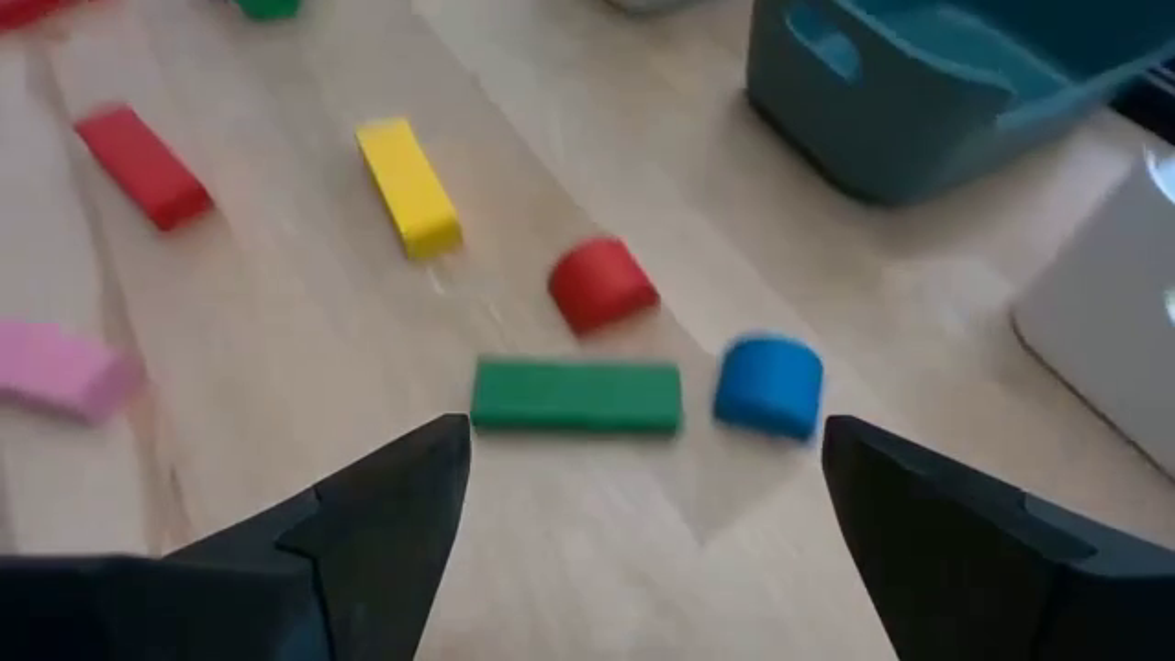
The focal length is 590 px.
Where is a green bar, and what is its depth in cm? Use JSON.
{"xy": [540, 395], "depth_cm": 20.8}
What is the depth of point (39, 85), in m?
0.302
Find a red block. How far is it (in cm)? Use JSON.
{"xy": [153, 177], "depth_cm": 25.3}
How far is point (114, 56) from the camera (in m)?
0.318
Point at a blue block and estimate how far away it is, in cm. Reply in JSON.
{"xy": [773, 369], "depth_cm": 21.1}
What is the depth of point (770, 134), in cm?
30.8
